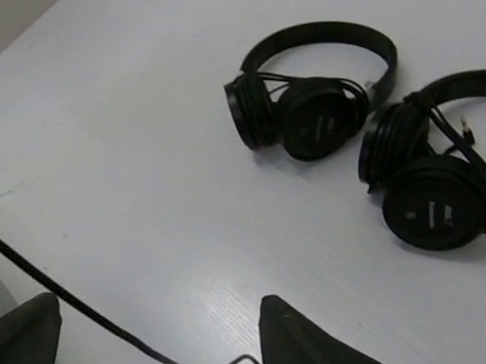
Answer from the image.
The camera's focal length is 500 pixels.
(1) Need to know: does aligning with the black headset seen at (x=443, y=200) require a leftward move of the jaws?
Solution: No
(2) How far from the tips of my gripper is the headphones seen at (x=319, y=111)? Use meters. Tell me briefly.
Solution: Something like 0.318 metres.
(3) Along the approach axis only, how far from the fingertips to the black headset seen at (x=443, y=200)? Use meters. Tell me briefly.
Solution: About 0.159 metres along the axis.
